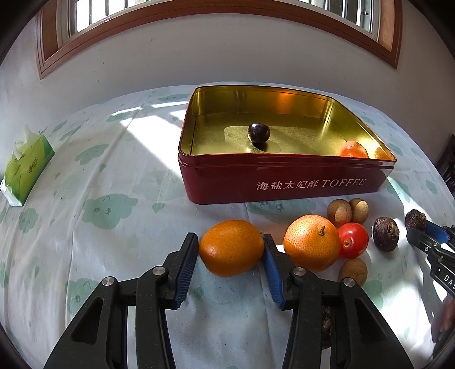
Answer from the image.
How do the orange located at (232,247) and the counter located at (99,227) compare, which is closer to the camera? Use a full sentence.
When the orange located at (232,247) and the counter located at (99,227) are compared by distance to the camera, the closer is the orange.
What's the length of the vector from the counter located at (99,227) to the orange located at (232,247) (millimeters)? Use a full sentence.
The Euclidean distance from the counter located at (99,227) to the orange located at (232,247) measures 127 millimetres.
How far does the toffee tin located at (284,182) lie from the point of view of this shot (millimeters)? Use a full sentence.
The toffee tin located at (284,182) appears at a camera distance of 135 millimetres.
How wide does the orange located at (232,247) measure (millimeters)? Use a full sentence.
The width across the orange located at (232,247) works out to 40 millimetres.
